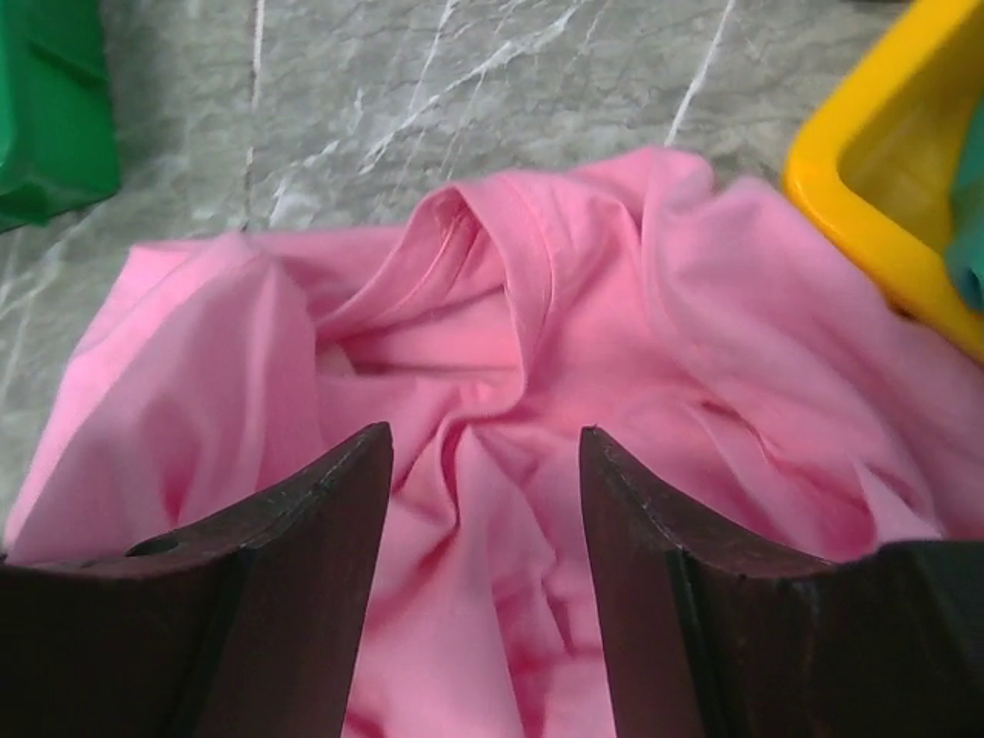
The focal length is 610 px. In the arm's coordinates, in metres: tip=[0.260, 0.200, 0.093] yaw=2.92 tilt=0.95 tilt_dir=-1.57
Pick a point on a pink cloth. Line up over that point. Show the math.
Pink cloth: pixel (617, 295)
Going straight down, the gripper lands at: (536, 428)
Offset right in the picture: about 0.026 m
Offset up in the picture: about 0.043 m
Picture right, in the arm's axes = (cos(yaw), sin(yaw)) = (cos(2.92), sin(2.92)) = (-0.976, 0.220)
Picture up, in the arm's axes = (-sin(yaw), cos(yaw)) = (-0.220, -0.976)
Move = offset right * picture right + offset up * picture up = 0.026 * (-0.976, 0.220) + 0.043 * (-0.220, -0.976) = (-0.035, -0.036) m
Target = tip + move = (0.260, 0.200) + (-0.035, -0.036) = (0.225, 0.164) m
Distance to move = sqrt((-0.035)^2 + (-0.036)^2) = 0.050 m
Lined up to begin with (within 0.02 m)? 0.050 >= 0.02, so no
